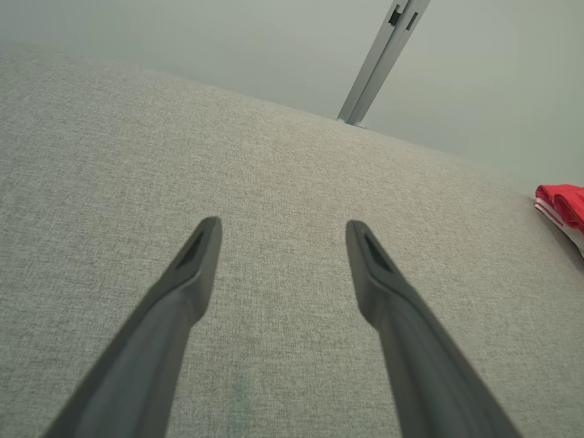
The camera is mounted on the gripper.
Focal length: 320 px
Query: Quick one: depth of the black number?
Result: This image doesn't seem to have a black number in it.
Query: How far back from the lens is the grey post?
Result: Roughly 663 millimeters from the viewpoint.
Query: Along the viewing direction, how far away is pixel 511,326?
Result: It's 257 millimeters away.
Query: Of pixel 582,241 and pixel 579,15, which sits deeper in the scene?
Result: Pixel 579,15, by depth.
